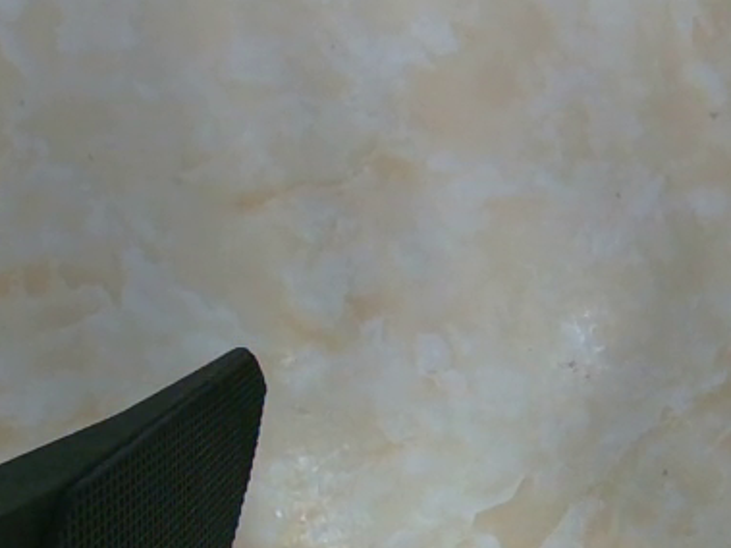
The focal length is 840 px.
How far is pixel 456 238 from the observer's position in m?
0.343

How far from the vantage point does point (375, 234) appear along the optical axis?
33.7 cm

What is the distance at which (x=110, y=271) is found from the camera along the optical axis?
0.321 m

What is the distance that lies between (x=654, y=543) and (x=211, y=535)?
279 millimetres

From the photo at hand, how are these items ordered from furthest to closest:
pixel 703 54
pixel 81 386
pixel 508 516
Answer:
pixel 703 54 → pixel 508 516 → pixel 81 386

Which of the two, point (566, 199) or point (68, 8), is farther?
point (566, 199)

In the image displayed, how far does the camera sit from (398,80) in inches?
13.47

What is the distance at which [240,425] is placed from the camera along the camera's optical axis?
0.142 metres

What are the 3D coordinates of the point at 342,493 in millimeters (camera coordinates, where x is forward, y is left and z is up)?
(330, 7, -85)

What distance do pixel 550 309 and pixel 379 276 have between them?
7.5 centimetres

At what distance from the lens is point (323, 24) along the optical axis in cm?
33.8

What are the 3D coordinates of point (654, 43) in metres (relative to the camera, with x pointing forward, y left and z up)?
(0.362, -0.132, 0.105)

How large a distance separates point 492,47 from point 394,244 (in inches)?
3.73

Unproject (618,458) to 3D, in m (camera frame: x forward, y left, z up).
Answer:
(0.350, -0.110, -0.080)

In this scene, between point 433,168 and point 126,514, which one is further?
point 433,168

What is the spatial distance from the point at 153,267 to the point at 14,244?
0.046m

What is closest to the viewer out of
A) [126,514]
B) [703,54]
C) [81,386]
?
[126,514]

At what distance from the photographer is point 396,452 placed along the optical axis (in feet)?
1.097

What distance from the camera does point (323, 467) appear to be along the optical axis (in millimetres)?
329

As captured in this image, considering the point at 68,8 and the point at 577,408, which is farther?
the point at 577,408

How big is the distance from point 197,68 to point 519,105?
130 millimetres

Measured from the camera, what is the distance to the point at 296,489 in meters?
0.328

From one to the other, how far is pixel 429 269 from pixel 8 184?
155 mm
